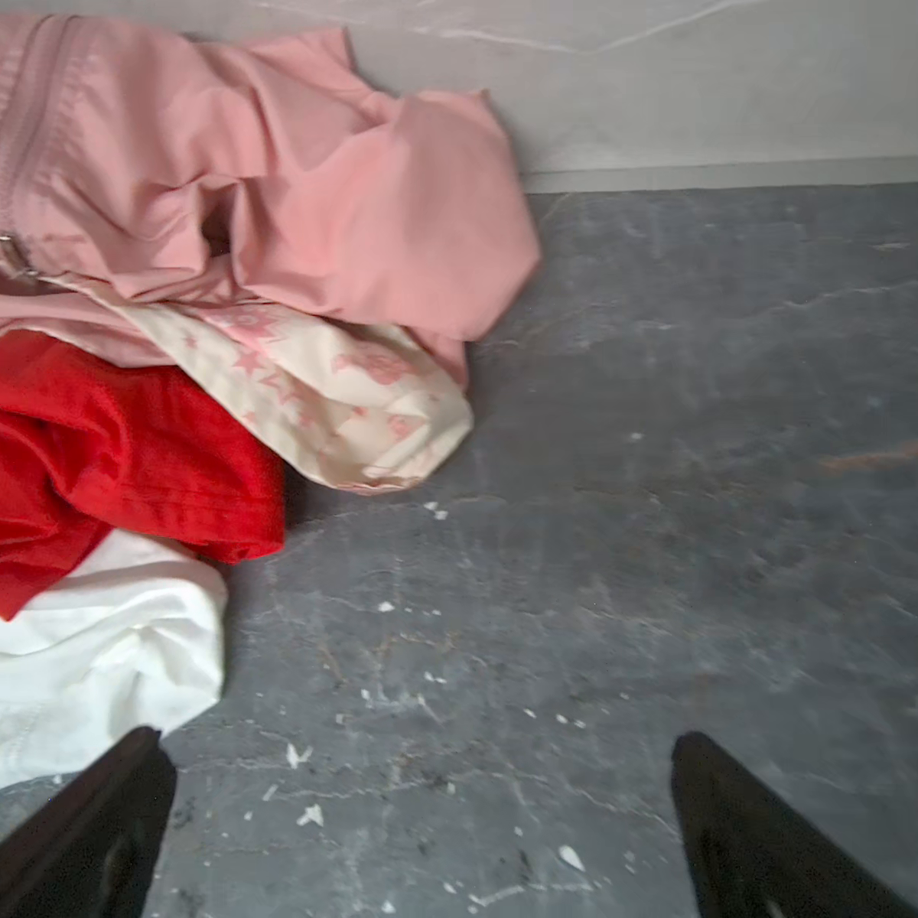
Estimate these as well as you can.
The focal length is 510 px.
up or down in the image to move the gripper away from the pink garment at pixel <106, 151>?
down

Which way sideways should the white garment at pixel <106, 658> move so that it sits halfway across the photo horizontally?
right

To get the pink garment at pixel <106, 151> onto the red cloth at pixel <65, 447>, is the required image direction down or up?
down

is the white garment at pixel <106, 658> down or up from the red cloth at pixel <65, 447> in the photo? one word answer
down

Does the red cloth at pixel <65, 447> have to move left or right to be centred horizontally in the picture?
right

